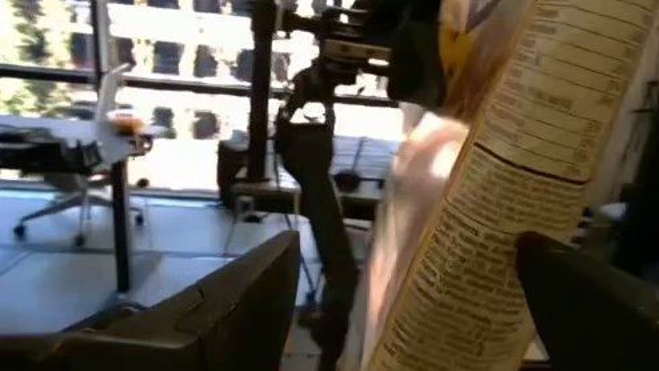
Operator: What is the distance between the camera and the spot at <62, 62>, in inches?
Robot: 116.1
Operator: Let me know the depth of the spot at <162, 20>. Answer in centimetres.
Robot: 297.3
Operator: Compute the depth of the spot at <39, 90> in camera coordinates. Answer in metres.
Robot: 2.971
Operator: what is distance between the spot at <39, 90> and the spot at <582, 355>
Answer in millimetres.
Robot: 3547
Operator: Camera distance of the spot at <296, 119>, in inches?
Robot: 25.3
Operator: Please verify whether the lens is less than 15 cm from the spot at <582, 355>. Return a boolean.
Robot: true
